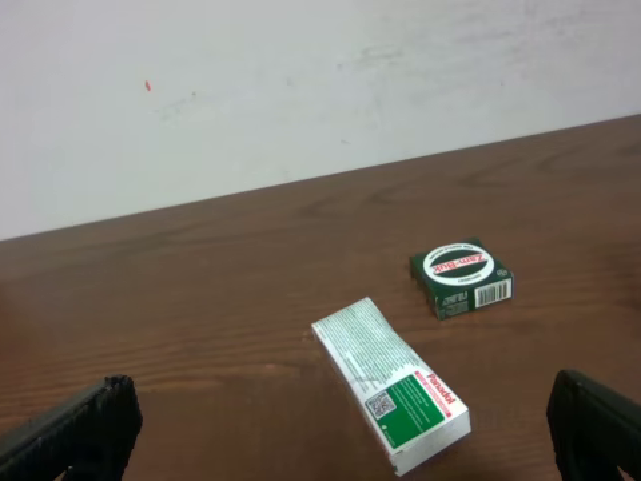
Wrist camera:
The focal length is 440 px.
Assuming grippers parked at each side edge of the image and the closer one picks things up, will the left gripper pick up the green Zam-Buk box @ (465, 279)?
no
Between saying the green Zam-Buk box @ (465, 279) is on the photo's right and saying it is on the photo's left, which is the mistake, the first or the second?
the second
